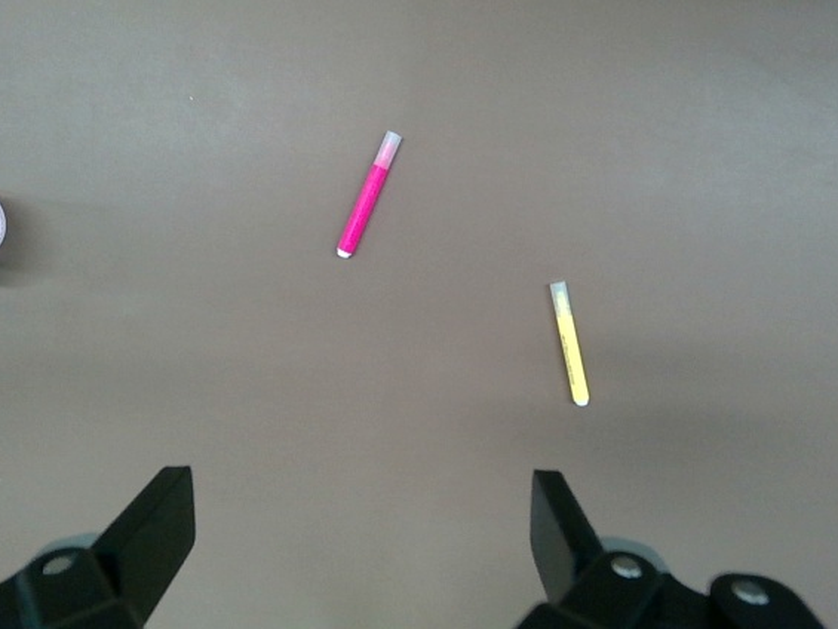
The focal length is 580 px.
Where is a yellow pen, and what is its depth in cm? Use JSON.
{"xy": [570, 344], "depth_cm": 58.8}
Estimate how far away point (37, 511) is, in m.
0.633
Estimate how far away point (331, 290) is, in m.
0.593
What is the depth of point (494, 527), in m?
0.624
